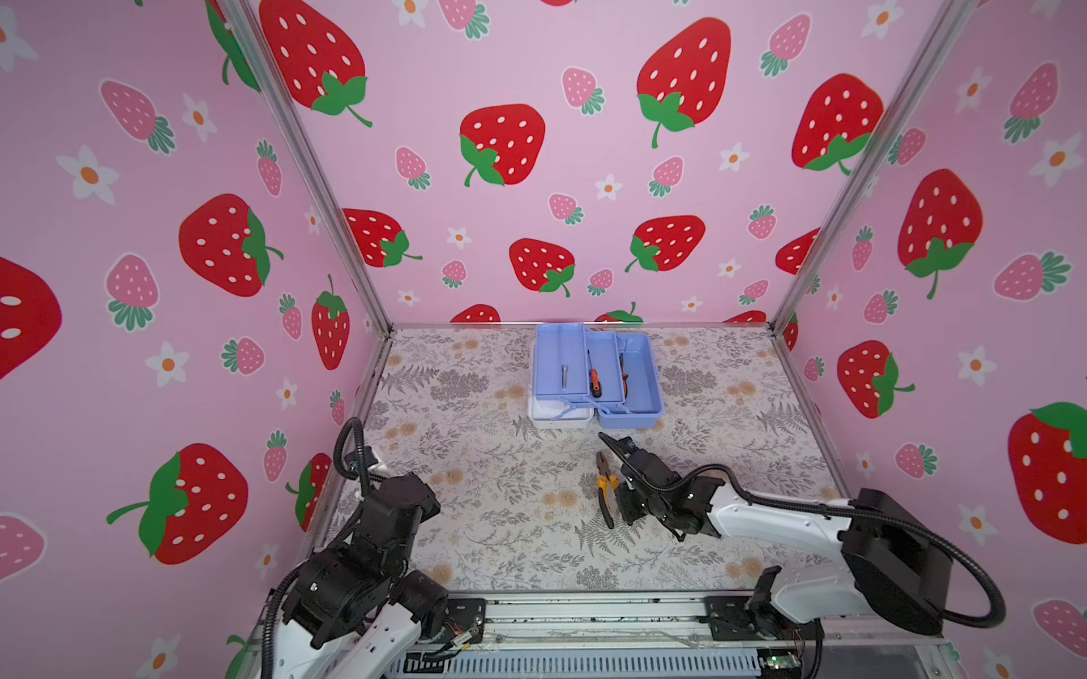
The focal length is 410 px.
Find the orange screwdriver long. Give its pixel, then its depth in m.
(595, 381), 0.999 m
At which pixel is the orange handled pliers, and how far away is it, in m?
(625, 377), 1.108 m
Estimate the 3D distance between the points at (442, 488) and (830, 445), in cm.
95.7
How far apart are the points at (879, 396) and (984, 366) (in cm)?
23.1
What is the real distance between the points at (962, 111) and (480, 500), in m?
1.147
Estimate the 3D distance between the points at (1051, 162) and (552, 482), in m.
0.956
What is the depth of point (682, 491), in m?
0.653
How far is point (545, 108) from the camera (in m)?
0.835
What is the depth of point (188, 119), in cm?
61.8
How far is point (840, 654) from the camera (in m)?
0.728
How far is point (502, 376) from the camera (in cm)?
112.6
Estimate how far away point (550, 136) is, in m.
0.879
